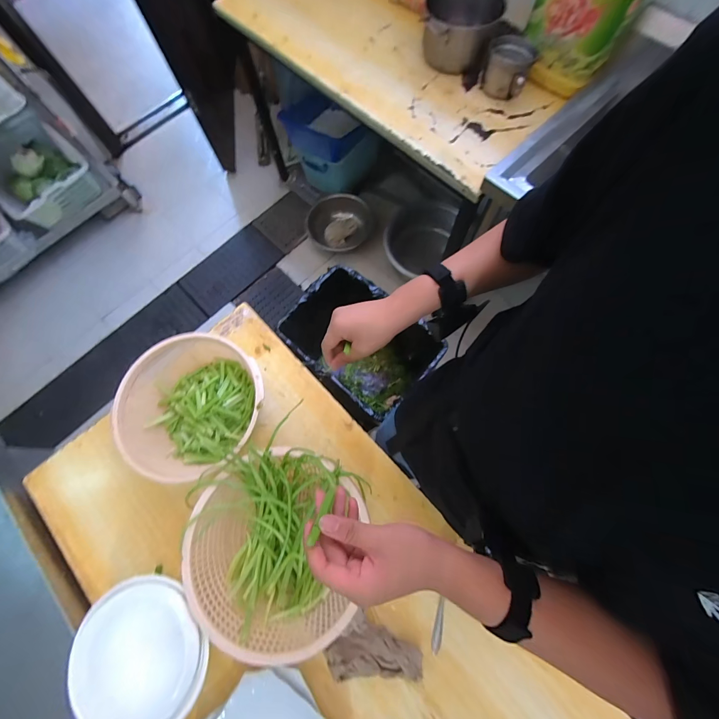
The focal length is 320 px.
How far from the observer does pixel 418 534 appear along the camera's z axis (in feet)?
0.99

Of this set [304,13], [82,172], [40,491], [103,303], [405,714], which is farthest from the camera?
[103,303]

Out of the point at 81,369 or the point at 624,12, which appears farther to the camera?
the point at 81,369

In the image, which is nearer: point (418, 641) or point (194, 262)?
point (418, 641)

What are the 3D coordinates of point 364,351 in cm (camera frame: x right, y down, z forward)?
(0.7, -1.1, 44.4)

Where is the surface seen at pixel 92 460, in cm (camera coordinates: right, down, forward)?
(-57.5, 21.7, 68.9)

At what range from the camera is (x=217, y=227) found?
75.33 inches

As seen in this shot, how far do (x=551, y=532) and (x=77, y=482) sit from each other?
0.87 metres

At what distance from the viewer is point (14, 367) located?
5.234 feet

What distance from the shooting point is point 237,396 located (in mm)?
675

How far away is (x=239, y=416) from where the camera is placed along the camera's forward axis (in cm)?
67.0

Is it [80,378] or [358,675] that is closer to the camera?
[358,675]

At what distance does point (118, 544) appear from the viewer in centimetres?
64.6

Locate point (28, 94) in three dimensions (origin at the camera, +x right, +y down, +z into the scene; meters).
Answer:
(-1.322, -1.061, 1.279)

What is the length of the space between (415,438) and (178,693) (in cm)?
54.7

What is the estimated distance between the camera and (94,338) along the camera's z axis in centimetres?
169.9

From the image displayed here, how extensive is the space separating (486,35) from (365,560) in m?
1.27

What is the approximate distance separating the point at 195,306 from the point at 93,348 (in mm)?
544

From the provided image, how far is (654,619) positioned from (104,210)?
8.145 feet

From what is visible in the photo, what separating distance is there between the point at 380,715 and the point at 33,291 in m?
2.28

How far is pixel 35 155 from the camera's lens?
5.103 ft

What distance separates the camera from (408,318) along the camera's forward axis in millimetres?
427

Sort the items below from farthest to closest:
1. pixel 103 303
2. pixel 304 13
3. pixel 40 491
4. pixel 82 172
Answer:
1. pixel 103 303
2. pixel 82 172
3. pixel 304 13
4. pixel 40 491
